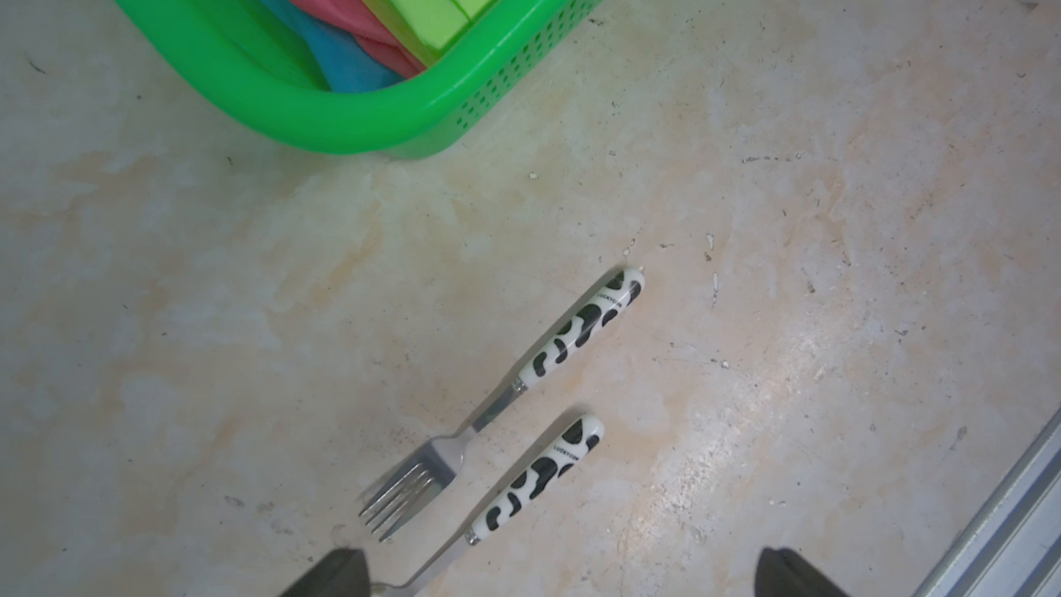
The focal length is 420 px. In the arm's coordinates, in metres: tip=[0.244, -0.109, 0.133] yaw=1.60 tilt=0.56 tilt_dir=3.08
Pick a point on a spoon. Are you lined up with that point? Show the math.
Spoon: at (533, 482)
Spot straight below the gripper: (533, 444)
Offset right in the picture ≈ 0.000 m
Offset up in the picture ≈ -0.015 m
Picture right, in the arm's axes = (cos(yaw), sin(yaw)) = (cos(1.60), sin(1.60)) = (-0.029, 1.000)
Picture up, in the arm's axes = (-sin(yaw), cos(yaw)) = (-1.000, -0.029)
Move = offset right * picture right + offset up * picture up = 0.000 * (-0.029, 1.000) + (-0.015) * (-1.000, -0.029) = (0.015, 0.000) m
Goal = tip + move = (0.244, -0.109) + (0.015, 0.000) = (0.259, -0.109) m
Distance to move = sqrt(0.015^2 + 0.000^2) = 0.015 m
Lined up (within 0.02 m)? 0.015 < 0.02, so yes
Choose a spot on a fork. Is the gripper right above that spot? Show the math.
Fork: at (545, 356)
Spot straight below the gripper: (533, 444)
Offset right in the picture ≈ 0.006 m
Offset up in the picture ≈ 0.042 m
Picture right, in the arm's axes = (cos(yaw), sin(yaw)) = (cos(1.60), sin(1.60)) = (-0.029, 1.000)
Picture up, in the arm's axes = (-sin(yaw), cos(yaw)) = (-1.000, -0.029)
Move = offset right * picture right + offset up * picture up = 0.006 * (-0.029, 1.000) + 0.042 * (-1.000, -0.029) = (-0.042, 0.005) m
Goal = tip + move = (0.244, -0.109) + (-0.042, 0.005) = (0.202, -0.104) m
Distance to move = sqrt((-0.042)^2 + 0.005^2) = 0.042 m
Lined up (within 0.02 m)? 0.042 >= 0.02, so no
